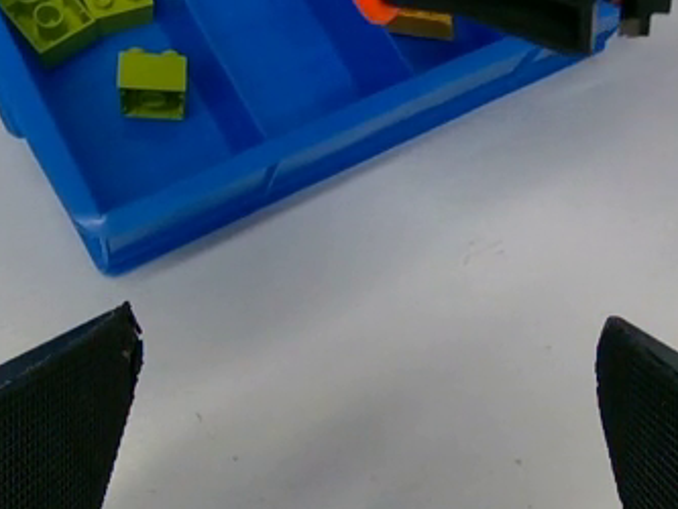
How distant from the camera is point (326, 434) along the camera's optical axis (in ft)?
1.293

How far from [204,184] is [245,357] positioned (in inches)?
4.12

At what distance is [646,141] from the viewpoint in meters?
0.487

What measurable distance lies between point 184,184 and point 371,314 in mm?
134

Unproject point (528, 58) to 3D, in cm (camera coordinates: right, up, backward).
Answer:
(10.0, 10.3, -41.0)

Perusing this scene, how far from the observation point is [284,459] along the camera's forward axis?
0.387 metres

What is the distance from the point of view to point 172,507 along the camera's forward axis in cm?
37.0

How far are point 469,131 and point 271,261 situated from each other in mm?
142

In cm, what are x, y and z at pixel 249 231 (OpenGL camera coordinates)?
(-4.5, 1.2, -41.3)

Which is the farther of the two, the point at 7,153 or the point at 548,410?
the point at 548,410

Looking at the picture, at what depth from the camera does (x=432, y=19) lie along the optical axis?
443mm

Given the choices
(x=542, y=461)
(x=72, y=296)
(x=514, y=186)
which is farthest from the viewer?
(x=514, y=186)

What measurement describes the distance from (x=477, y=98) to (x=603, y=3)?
19.9cm

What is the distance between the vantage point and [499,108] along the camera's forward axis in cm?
46.8

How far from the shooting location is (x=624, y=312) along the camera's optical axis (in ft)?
1.477

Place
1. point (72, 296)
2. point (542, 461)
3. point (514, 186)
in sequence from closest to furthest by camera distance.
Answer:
point (72, 296)
point (542, 461)
point (514, 186)

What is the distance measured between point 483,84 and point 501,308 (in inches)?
4.85

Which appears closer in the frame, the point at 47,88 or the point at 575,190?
the point at 47,88

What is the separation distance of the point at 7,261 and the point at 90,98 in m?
0.091

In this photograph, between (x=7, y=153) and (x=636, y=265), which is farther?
(x=636, y=265)

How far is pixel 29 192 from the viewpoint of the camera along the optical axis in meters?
0.394

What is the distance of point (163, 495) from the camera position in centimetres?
37.1

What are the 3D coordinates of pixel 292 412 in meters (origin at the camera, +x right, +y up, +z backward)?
(-0.022, -0.077, -0.393)
